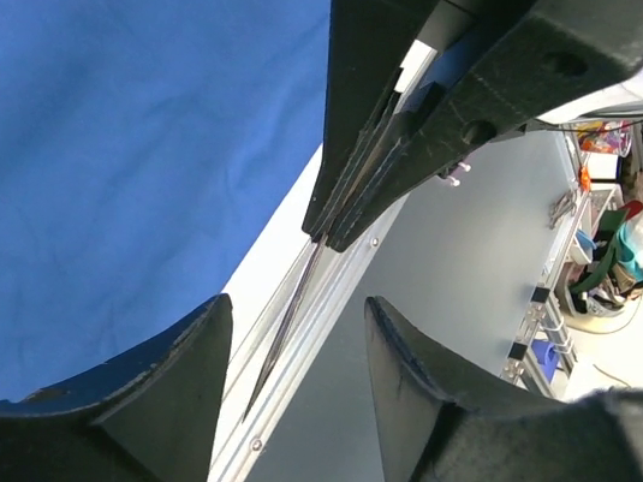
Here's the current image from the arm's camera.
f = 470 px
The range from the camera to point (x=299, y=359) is 18 inches.
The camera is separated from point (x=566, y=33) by 3 inches.
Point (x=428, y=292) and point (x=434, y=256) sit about 2 inches from each other.
